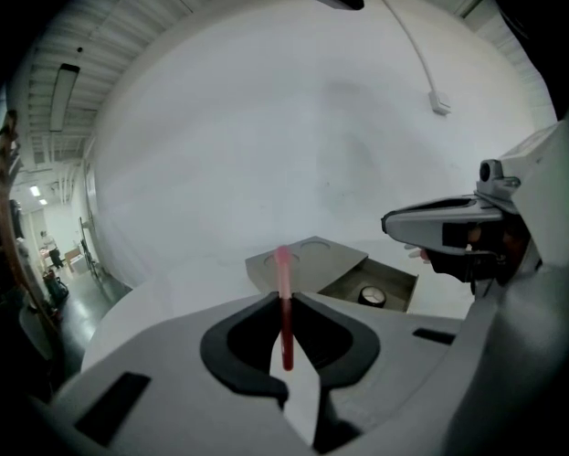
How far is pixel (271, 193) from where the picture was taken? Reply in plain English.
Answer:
The estimated depth of pixel (271, 193) from the camera is 48.3 cm.
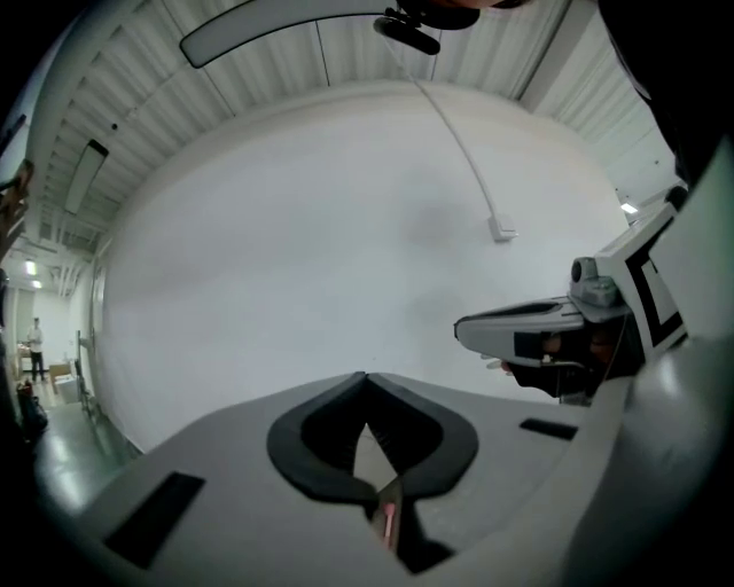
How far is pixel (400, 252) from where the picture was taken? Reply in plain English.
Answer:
The estimated depth of pixel (400, 252) from the camera is 53.9 cm.
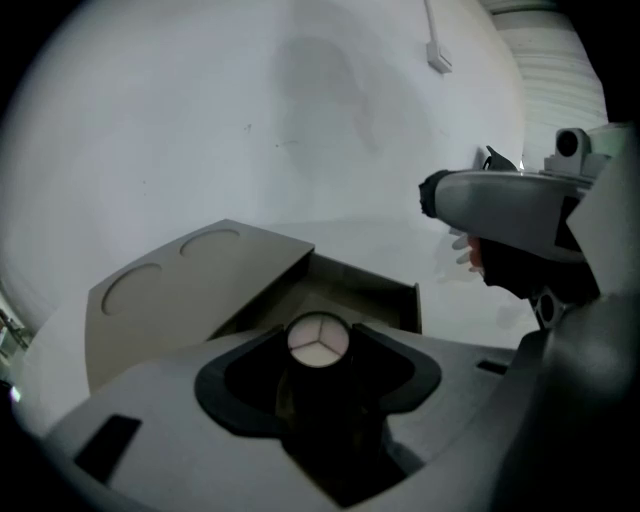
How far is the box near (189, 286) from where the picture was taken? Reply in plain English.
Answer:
The estimated depth of the box near (189, 286) from the camera is 11.4 cm.
